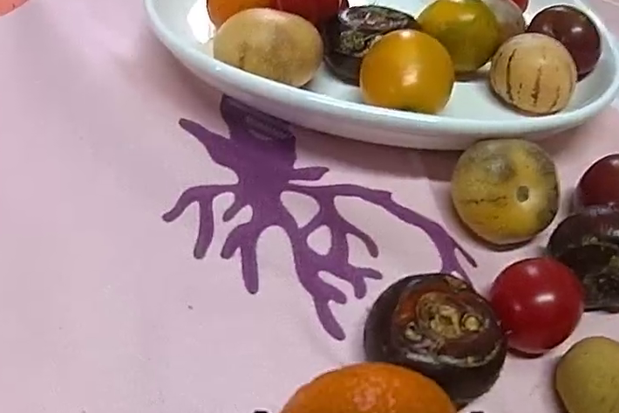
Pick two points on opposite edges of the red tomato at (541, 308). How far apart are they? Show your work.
Physical size ≈ 2.9 cm
Edge pixels: (521, 260), (557, 345)
Size in the image = √((557 − 521)² + (345 − 260)²) = 92 px
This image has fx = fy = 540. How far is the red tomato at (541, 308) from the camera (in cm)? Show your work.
Distance from the camera = focal length × physical size / size in the image = 540 × 2.9 / 92 = 17.0 cm
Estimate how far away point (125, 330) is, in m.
0.154
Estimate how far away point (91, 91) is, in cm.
20.9
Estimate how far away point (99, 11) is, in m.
0.255
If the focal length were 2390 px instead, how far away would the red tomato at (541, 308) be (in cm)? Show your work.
Distance from the camera = focal length × physical size / size in the image = 2390 × 2.9 / 92 = 75.3 cm
